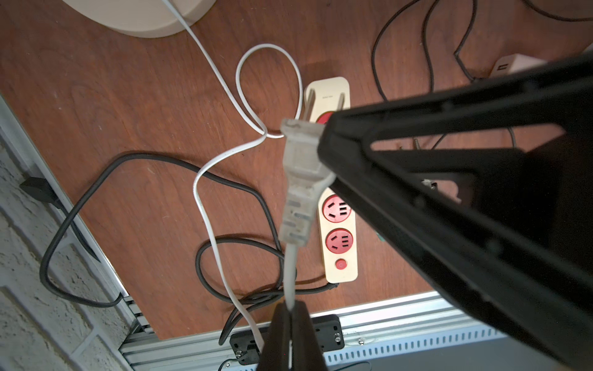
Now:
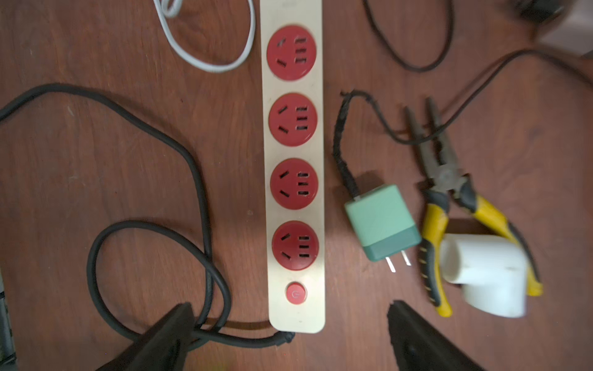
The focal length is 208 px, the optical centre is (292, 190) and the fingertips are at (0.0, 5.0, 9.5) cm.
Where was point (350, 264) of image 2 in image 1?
[369, 243]
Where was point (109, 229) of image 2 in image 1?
[207, 247]
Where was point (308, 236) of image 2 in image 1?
[347, 235]
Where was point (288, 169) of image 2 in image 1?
[333, 202]
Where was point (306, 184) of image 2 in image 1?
[345, 208]
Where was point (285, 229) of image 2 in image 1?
[333, 234]
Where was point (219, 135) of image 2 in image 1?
[275, 175]
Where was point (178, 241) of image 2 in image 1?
[256, 245]
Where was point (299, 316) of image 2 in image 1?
[343, 274]
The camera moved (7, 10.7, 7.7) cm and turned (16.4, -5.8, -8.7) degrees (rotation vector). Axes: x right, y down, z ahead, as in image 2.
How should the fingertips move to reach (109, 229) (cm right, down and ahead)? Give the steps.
Match in image 1: (207, 247)
Lens distortion: small
Corrected for the turn = (207, 247) rotated by (-16.4, 5.8, 8.7) degrees = (209, 300)
Shift in x = 209 - 109 = 100 px
Pixels from centre = 209 - 292 = -83 px
Depth = (focal length × move right - pixels from centre × move ahead) / shift = (208 × 7 - (-83) × 7.7) / 100 = (1456 - (-639.1)) / 100 = 2095.1 / 100 = 21.0 cm
Right of the camera ≈ -18.5 cm
Down from the camera ≈ 3.7 cm
Offset = (right, down, depth) - fingertips = (-18.5, 3.7, 21.0) - (0.0, 5.0, 9.5) = (-18.5, -1.3, 11.5) cm
Between the fingers? no
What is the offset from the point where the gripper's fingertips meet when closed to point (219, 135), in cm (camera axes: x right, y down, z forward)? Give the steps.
Match in image 1: (275, 175)
Lens distortion: small
Corrected for the turn = (275, 175) rotated by (-16.4, 5.8, 8.7) degrees = (294, 234)
Shift in y = 234 - 135 = 99 px
Pixels from centre = 234 - 190 = 44 px
Depth = (focal length × move down - pixels from centre × move ahead) / shift = (208 × 10.7 - 44 × 7.7) / 99 = (2225.6 - 338.8) / 99 = 1886.8 / 99 = 19.1 cm
Right of the camera ≈ -6.7 cm
Down from the camera ≈ -4.7 cm
Offset = (right, down, depth) - fingertips = (-6.7, -4.7, 19.1) - (0.0, 5.0, 9.5) = (-6.7, -9.7, 9.6) cm
Between the fingers? no
